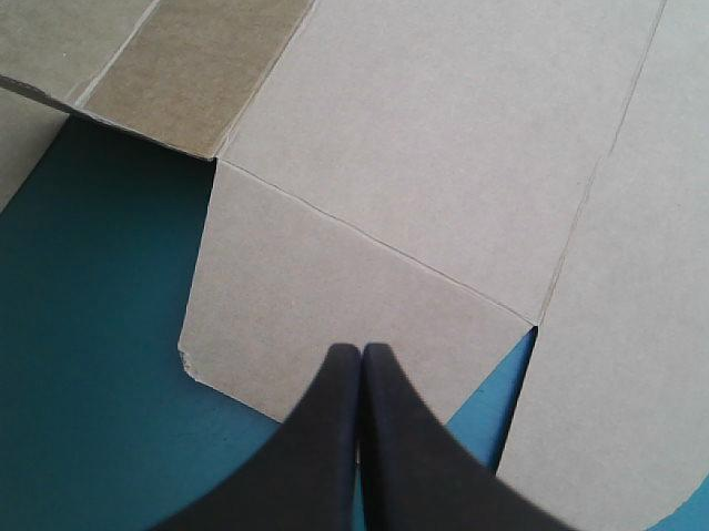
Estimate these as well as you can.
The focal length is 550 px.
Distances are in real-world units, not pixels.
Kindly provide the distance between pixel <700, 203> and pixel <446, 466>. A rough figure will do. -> That's roughly 307mm.
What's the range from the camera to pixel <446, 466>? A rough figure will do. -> 76mm from the camera.
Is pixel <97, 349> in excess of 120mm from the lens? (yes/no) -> yes
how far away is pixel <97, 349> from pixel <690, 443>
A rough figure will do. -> Roughly 301mm.
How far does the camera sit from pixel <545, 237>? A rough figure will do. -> The camera is 302mm from pixel <545, 237>.
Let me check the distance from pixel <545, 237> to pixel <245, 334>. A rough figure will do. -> My estimate is 169mm.
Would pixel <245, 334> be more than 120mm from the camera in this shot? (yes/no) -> yes
